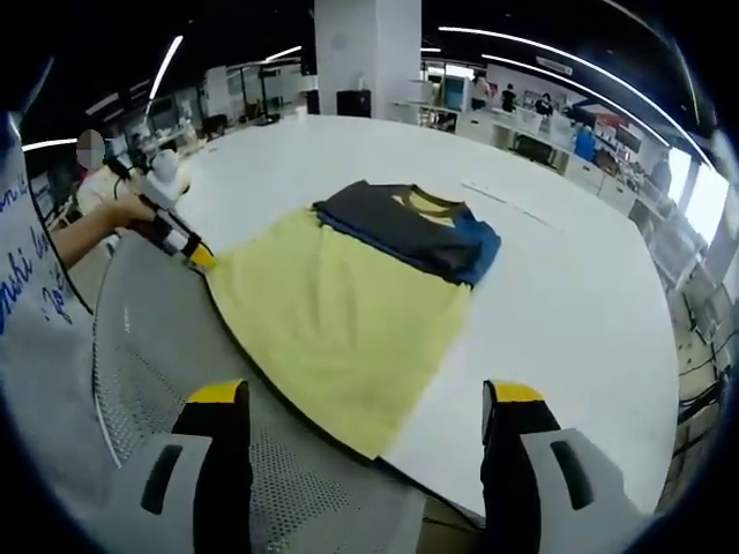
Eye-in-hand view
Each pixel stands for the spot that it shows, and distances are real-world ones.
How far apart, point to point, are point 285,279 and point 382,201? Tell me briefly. Straight line: 25.2 centimetres.
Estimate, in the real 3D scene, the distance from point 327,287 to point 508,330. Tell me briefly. About 24.4 centimetres, straight-line.
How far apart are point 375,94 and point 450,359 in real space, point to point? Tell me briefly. Estimated: 299.9 centimetres.
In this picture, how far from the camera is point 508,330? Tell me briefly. Close to 26.8 centimetres.
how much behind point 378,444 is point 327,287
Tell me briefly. That's about 13.5 centimetres.
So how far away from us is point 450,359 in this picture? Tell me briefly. Around 24.7 centimetres.
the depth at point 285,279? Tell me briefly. 33.2 centimetres or so.
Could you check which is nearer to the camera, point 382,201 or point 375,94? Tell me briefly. Point 382,201 sits closer.
